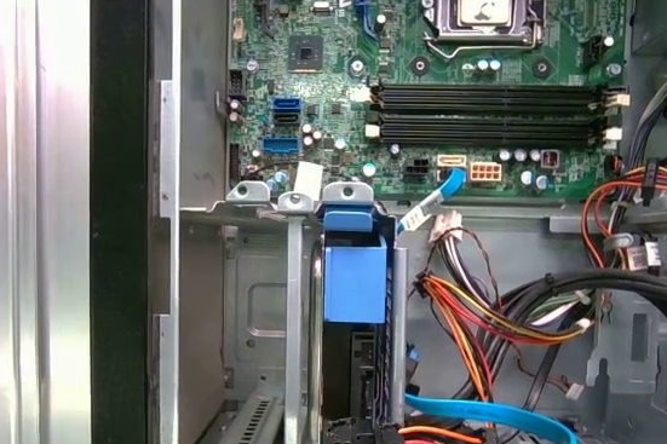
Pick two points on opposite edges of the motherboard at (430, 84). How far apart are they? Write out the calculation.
Actual size ≈ 24.8 cm
Opposite edges: (228, 84), (621, 84)
Apparent size = 621 - 228 = 393 px
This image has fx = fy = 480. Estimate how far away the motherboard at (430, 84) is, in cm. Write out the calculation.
Distance from the camera = focal length × actual size / apparent size = 480 × 24.8 / 393 = 30.3 cm
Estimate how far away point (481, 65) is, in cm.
29.9
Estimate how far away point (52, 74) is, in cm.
33.1
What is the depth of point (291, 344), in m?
0.173
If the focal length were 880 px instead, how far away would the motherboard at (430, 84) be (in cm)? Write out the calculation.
Distance from the camera = focal length × actual size / apparent size = 880 × 24.8 / 393 = 55.5 cm
